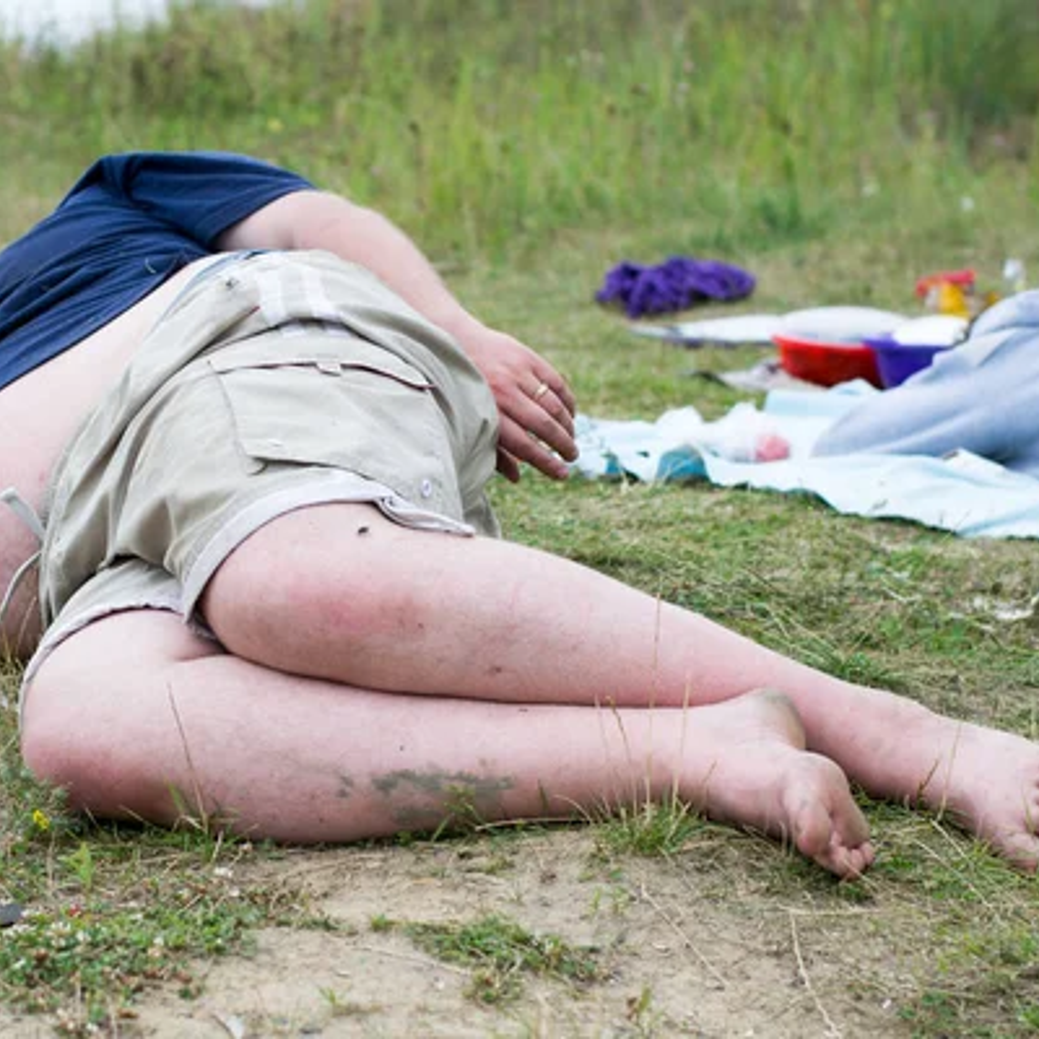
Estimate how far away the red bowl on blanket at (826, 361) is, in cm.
517.6
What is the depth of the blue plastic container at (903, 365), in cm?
485.0
